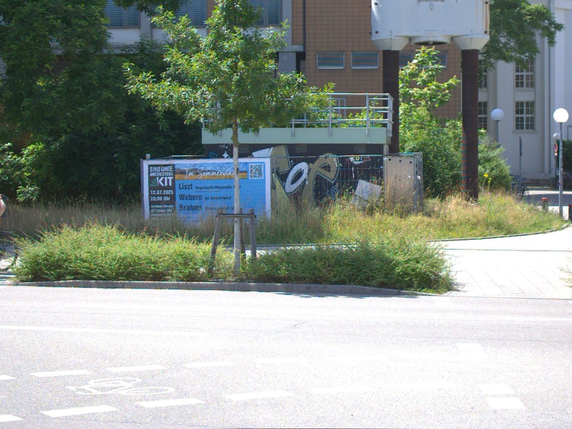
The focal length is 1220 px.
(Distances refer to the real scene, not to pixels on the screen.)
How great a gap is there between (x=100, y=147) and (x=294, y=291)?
69.5 feet

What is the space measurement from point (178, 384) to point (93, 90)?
23.7 metres

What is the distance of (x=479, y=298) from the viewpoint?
62.2 ft

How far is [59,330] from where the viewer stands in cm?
1437

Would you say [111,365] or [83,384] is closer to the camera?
[83,384]

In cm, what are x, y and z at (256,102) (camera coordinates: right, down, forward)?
(-48, -183, 2017)

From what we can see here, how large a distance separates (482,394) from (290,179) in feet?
70.6

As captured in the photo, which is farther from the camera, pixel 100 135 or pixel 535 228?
pixel 100 135

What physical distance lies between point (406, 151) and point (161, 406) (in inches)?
1122

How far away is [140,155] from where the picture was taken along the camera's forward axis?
1527 inches

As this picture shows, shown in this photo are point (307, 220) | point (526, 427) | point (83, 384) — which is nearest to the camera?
point (526, 427)

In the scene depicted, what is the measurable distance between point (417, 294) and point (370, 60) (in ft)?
131

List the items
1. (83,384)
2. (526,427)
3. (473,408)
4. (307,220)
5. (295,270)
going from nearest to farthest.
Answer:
1. (526,427)
2. (473,408)
3. (83,384)
4. (295,270)
5. (307,220)

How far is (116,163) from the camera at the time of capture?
127 feet

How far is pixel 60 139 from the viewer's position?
3916cm

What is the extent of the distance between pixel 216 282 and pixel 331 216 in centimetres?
902

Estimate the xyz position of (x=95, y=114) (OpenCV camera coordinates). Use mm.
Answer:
(-5118, -2667, 32944)

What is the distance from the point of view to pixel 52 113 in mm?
32530

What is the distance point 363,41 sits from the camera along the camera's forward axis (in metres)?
58.3

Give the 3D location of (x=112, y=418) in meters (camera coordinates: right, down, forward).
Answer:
(-1.23, 1.44, 8.70)

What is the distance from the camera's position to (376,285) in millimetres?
20047

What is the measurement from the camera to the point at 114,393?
382 inches
